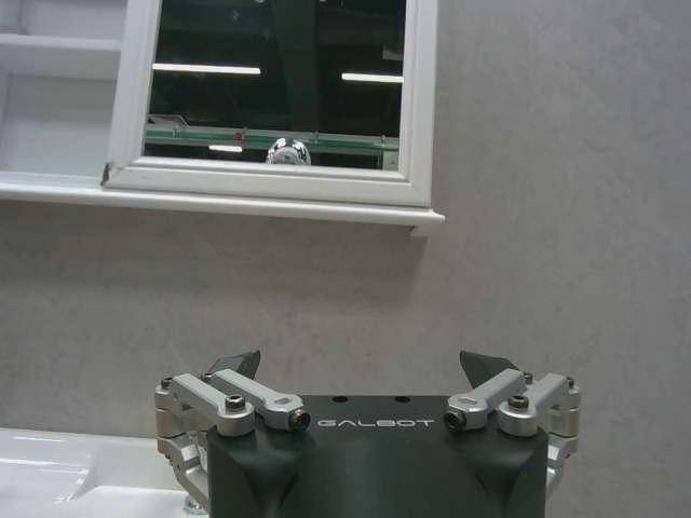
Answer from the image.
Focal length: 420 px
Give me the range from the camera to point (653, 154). 713 millimeters
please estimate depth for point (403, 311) 695 millimeters
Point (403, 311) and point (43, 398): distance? 611 millimeters
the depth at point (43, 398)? 691 millimeters
